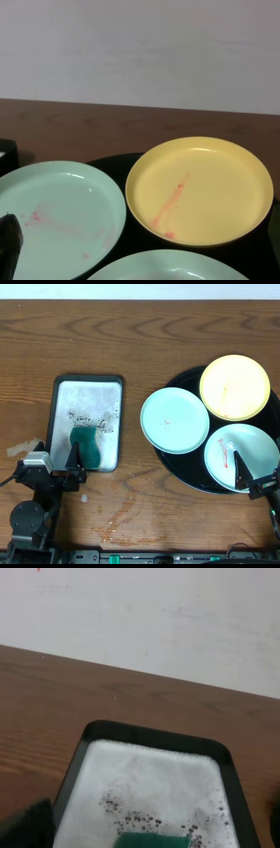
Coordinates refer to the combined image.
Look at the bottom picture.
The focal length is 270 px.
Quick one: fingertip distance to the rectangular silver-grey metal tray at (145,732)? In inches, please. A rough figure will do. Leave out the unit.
10
